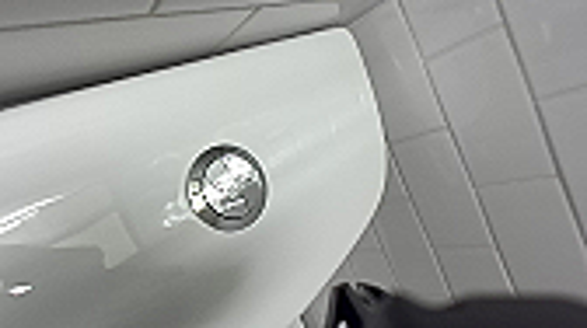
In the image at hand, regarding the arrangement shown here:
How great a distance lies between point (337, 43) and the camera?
1.232 feet

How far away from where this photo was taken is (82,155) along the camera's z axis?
21.5cm

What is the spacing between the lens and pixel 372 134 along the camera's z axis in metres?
0.404

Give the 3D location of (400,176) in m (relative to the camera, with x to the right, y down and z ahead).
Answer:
(0.160, 0.005, 0.454)

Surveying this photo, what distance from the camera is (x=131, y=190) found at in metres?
0.235

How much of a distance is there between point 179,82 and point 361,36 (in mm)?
262

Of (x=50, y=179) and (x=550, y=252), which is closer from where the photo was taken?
(x=50, y=179)

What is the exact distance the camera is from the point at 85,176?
8.54 inches

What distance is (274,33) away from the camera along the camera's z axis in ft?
1.033

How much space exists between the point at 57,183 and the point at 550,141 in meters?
0.448

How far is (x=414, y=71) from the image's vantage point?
15.44 inches

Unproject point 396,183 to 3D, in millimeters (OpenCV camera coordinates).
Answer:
(157, 16, 460)

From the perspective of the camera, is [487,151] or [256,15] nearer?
[256,15]

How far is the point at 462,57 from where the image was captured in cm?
35.5

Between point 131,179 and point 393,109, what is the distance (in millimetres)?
334

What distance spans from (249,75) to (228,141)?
0.071 meters

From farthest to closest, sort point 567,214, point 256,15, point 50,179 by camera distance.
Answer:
point 567,214 > point 256,15 > point 50,179
